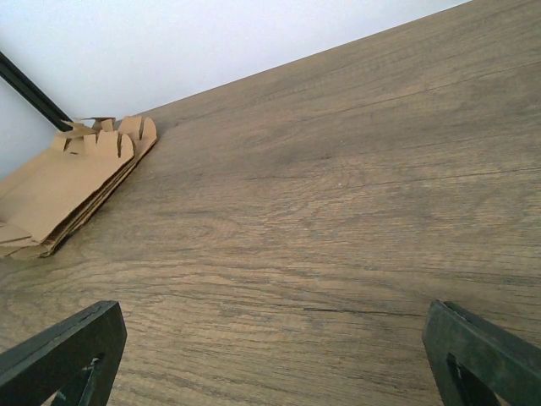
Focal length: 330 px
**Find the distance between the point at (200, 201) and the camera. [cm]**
Its depth is about 37.9 centimetres.

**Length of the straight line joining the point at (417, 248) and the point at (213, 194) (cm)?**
Approximately 22.8 centimetres.

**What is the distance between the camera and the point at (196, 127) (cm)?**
About 52.1 centimetres.

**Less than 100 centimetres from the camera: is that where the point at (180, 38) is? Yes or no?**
Yes.

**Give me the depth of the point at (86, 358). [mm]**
About 83 millimetres.

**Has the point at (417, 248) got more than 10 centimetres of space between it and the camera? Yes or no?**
Yes.

